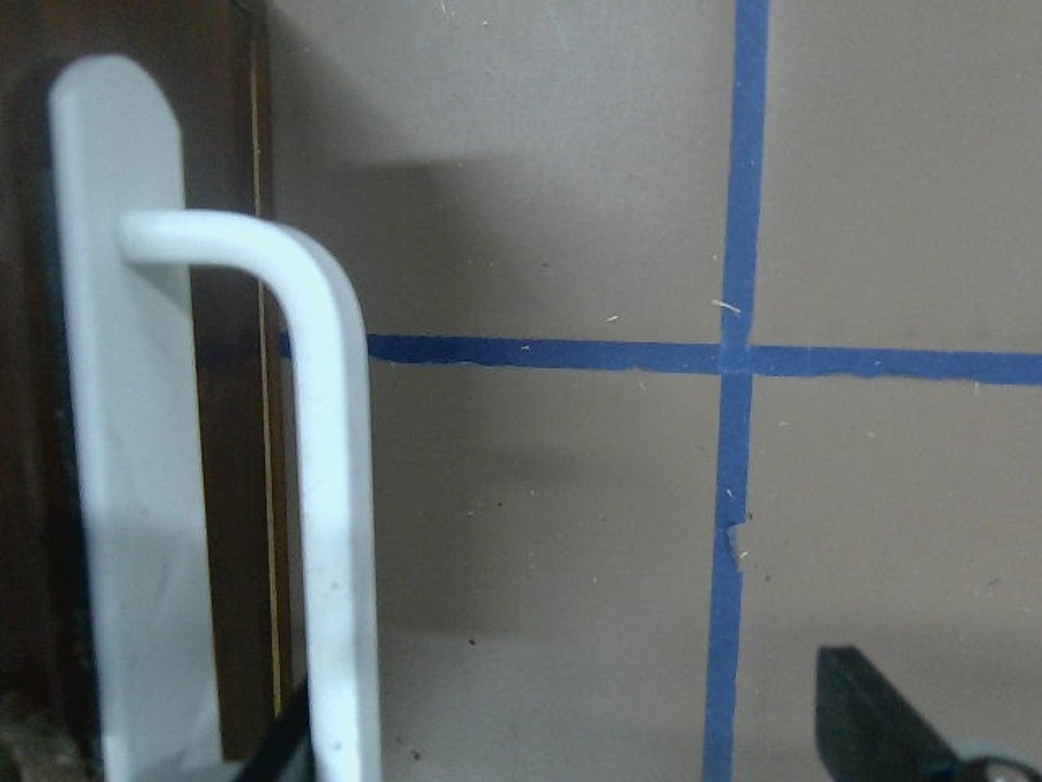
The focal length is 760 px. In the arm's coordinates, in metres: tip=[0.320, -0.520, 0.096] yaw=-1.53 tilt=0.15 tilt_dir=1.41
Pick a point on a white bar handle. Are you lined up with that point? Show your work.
White bar handle: at (334, 487)
Going straight down, the gripper lands at: (605, 540)
Error right in the image ≈ -0.039 m
Error up in the image ≈ 0.045 m
Image right, in the arm's axes = (cos(yaw), sin(yaw)) = (cos(-1.53), sin(-1.53)) = (0.041, -0.999)
Image up, in the arm's axes = (-sin(yaw), cos(yaw)) = (0.999, 0.041)
Move = error right · image right + error up · image up = -0.039 · (0.041, -0.999) + 0.045 · (0.999, 0.041) = (0.043, 0.041) m
Target = tip + move = (0.320, -0.520) + (0.043, 0.041) = (0.363, -0.479) m
Length of the move = √(0.043² + 0.041²) = 0.059 m
Lined up (within 0.02 m)? 0.059 ≥ 0.02, so no
